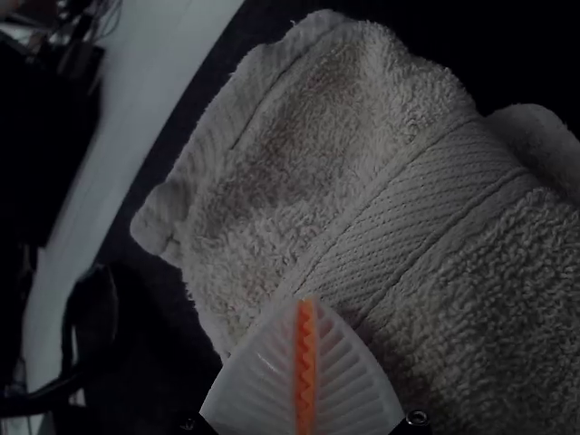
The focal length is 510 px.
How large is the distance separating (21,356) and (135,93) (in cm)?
54.7

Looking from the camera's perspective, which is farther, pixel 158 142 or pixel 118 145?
pixel 118 145

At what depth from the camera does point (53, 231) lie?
0.716 meters

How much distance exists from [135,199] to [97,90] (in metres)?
0.479

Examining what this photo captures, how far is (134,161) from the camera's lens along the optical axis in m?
0.474

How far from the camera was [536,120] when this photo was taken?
133 millimetres

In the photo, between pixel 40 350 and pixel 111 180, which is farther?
pixel 40 350

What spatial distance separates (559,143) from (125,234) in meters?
0.340

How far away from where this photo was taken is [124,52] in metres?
0.692

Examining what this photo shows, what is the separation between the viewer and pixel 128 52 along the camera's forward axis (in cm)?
67.5

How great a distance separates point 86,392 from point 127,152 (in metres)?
0.257

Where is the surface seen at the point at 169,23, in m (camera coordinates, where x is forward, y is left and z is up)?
(0.552, 0.157, 0.251)

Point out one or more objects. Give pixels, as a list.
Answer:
- towel [317, 172]

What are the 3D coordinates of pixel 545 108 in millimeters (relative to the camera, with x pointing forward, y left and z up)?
(132, -76, 36)

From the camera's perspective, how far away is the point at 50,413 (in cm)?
35.6

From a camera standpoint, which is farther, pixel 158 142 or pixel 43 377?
pixel 43 377

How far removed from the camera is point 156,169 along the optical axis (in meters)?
0.370

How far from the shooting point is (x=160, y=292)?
306 millimetres
